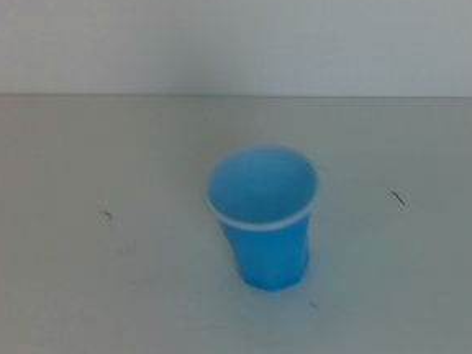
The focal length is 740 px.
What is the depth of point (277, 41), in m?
0.585
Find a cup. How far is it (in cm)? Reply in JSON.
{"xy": [263, 184], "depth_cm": 46.9}
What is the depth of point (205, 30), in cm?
57.9
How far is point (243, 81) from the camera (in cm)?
61.4
